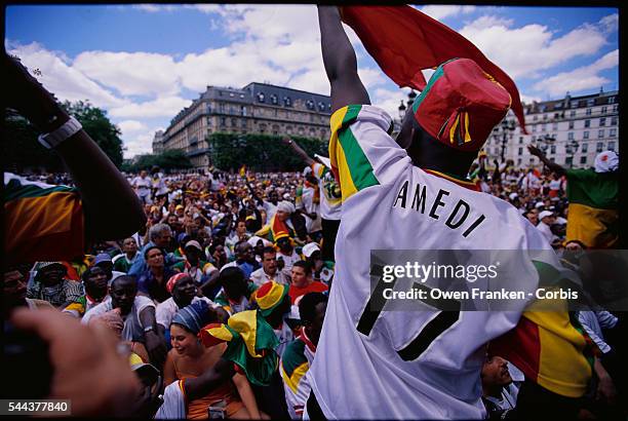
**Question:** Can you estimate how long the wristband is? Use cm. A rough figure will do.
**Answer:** 7 cm

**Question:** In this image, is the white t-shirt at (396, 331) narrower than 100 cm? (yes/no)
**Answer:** yes

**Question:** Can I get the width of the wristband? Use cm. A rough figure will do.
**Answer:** 2 cm

